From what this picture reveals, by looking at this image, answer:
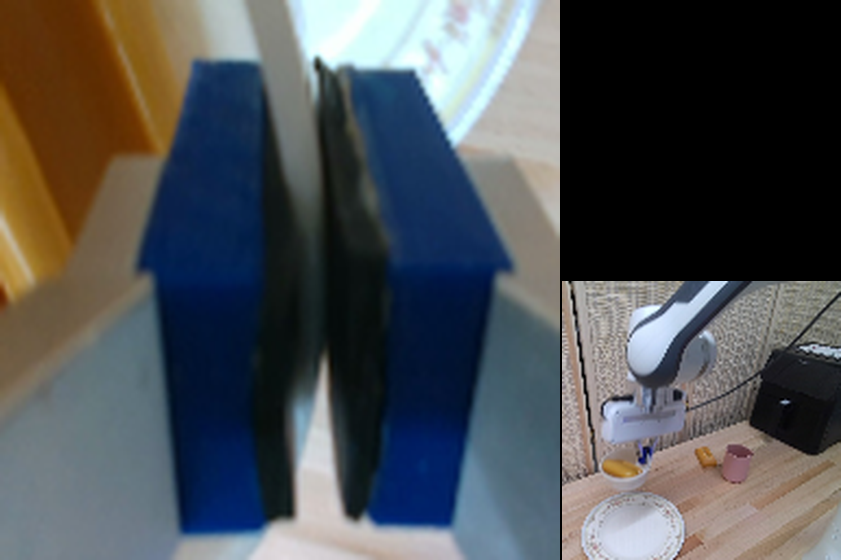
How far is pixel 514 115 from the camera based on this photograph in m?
0.238

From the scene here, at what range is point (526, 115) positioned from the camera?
0.780ft
